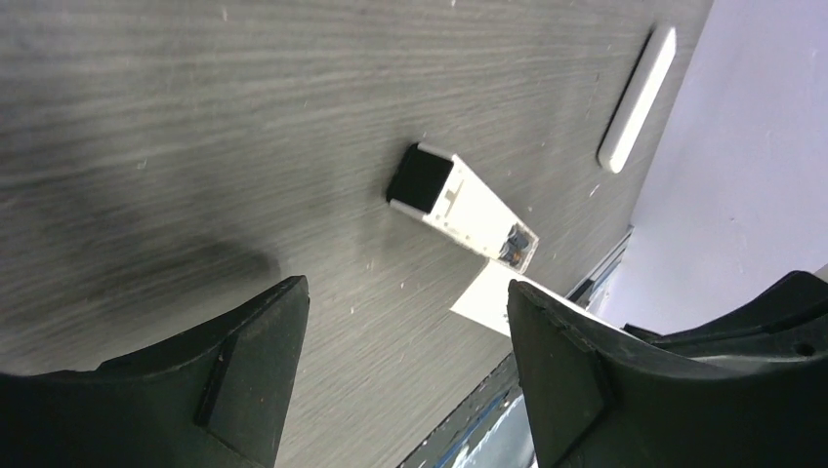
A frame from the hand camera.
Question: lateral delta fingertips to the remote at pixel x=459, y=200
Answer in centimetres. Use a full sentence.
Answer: To line the gripper up with the remote at pixel x=459, y=200, it needs to move 2.3 cm to the right.

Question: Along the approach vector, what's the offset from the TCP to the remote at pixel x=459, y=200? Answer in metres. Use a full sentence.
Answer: The approach depth from the fingertips to the remote at pixel x=459, y=200 is about 0.047 m.

